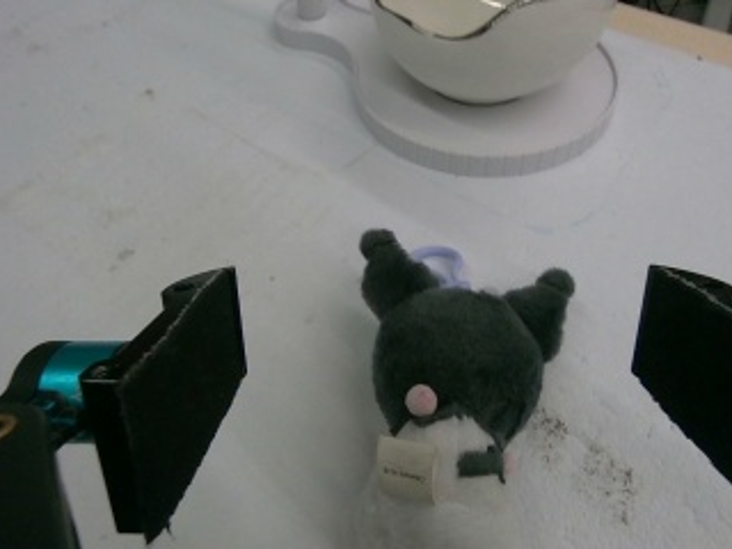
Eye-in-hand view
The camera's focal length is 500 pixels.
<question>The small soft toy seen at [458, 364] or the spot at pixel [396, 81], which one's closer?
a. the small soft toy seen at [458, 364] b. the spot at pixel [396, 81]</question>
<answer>a</answer>
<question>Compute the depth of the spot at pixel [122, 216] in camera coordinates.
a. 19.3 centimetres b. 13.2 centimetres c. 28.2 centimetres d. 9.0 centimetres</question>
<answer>c</answer>
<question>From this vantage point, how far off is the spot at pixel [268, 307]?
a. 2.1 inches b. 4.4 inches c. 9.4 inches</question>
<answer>c</answer>
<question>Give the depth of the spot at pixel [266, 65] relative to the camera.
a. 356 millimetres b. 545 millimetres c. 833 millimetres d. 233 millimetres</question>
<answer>a</answer>
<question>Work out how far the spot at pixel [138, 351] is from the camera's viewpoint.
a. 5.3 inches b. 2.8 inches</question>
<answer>b</answer>
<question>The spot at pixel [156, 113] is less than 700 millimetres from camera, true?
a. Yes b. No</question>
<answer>a</answer>
